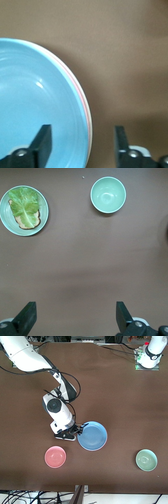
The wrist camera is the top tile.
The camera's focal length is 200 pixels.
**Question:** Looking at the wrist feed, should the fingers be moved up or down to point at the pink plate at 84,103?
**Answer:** Up

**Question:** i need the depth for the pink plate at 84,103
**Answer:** 20.4 cm

